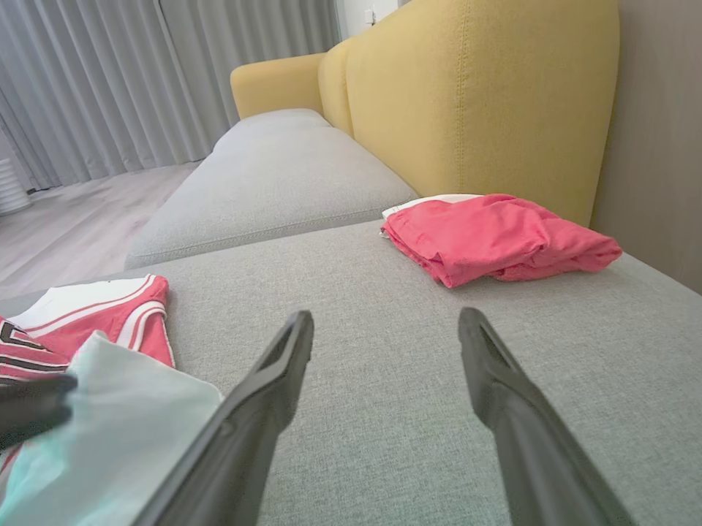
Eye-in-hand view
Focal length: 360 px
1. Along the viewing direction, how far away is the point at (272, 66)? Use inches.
104.9 inches.
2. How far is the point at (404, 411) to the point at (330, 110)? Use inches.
85.7 inches.
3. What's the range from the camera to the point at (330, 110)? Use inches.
84.6 inches.
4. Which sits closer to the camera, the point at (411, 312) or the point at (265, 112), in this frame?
The point at (411, 312).
